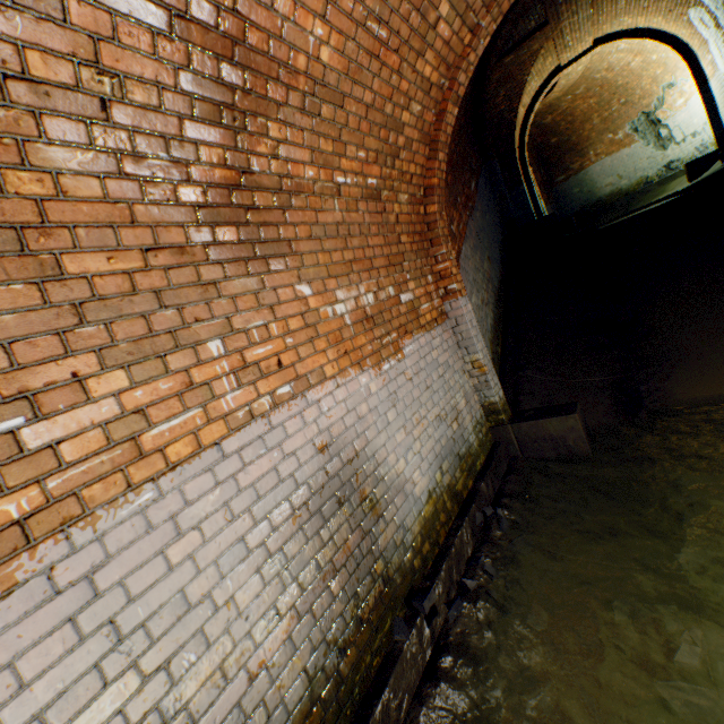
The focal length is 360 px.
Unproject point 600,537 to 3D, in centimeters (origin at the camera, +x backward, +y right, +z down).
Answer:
(-307, 202, 149)

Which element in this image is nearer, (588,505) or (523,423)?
(588,505)

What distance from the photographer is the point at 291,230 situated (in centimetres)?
233

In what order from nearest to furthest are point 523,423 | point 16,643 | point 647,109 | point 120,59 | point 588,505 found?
point 16,643 < point 120,59 < point 588,505 < point 523,423 < point 647,109

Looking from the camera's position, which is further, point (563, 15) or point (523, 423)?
point (563, 15)

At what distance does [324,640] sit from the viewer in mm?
1909

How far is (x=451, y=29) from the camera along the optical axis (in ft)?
9.95

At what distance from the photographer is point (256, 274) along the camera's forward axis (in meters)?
2.08

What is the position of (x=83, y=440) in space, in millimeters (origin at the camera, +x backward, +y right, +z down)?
(-1327, -1022, 288)

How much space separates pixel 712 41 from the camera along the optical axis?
316 inches

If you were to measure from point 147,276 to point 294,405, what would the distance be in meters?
1.00

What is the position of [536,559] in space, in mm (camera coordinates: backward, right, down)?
(-2969, 1433, 1619)

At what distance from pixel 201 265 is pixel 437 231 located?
287cm

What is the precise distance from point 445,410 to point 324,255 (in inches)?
76.6

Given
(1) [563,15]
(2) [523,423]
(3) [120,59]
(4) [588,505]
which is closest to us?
(3) [120,59]

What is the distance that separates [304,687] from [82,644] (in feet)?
3.52

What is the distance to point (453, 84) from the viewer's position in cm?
347

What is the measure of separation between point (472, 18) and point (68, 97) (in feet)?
11.1

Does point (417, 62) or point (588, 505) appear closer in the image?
point (417, 62)

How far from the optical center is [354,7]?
221 centimetres

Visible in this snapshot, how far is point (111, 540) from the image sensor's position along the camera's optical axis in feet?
4.37

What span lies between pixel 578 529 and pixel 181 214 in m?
3.84

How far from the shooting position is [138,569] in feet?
4.50
